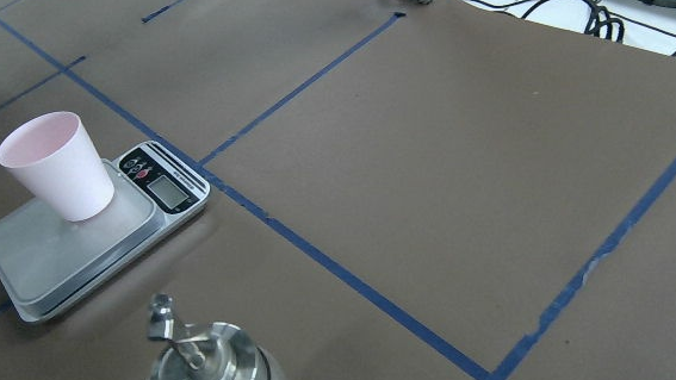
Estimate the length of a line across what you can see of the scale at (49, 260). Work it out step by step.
Actual size ≈ 19.8 cm
Edges: (4, 284), (183, 165)
Apparent size = √((183 − 4)² + (284 − 165)²) = 215 px
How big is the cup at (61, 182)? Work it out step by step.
Actual size ≈ 10.3 cm
Edges: (29, 120), (80, 220)
Apparent size = √((80 − 29)² + (220 − 120)²) = 112 px
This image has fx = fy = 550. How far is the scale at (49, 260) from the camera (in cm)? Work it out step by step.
Distance = focal length × actual size ÷ apparent size = 550 × 19.8 ÷ 215 = 50.7 cm
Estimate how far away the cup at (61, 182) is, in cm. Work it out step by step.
Distance = focal length × actual size ÷ apparent size = 550 × 10.3 ÷ 112 = 50.6 cm
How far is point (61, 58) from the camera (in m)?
0.88
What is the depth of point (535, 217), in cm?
46.5
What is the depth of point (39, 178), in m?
0.47
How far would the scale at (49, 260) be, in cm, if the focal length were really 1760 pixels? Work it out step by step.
Distance = focal length × actual size ÷ apparent size = 1760 × 19.8 ÷ 215 = 162.1 cm
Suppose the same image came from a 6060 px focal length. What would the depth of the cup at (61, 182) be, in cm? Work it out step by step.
Distance = focal length × actual size ÷ apparent size = 6060 × 10.3 ÷ 112 = 557.3 cm
